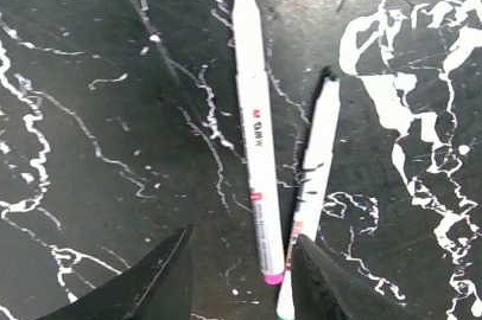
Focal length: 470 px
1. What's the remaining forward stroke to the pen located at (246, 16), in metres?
around 0.047 m
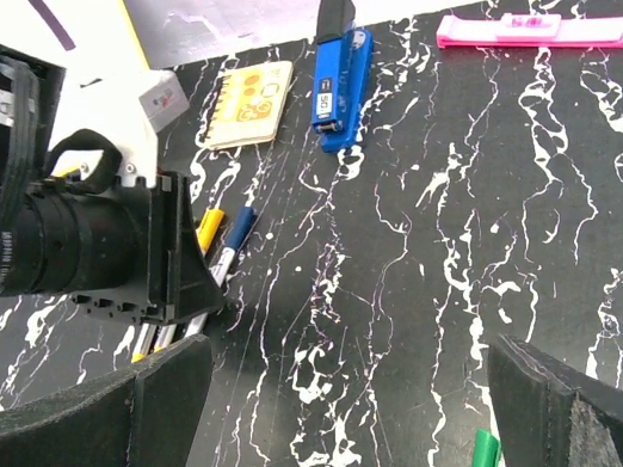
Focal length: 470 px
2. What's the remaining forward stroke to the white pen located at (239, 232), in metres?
around 0.217 m
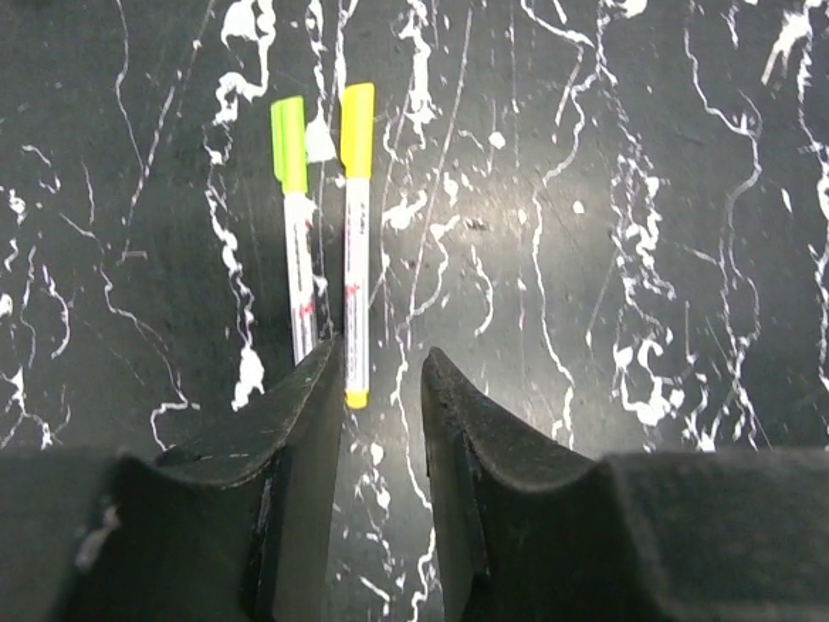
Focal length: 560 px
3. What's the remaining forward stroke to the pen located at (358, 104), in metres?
around 0.129 m
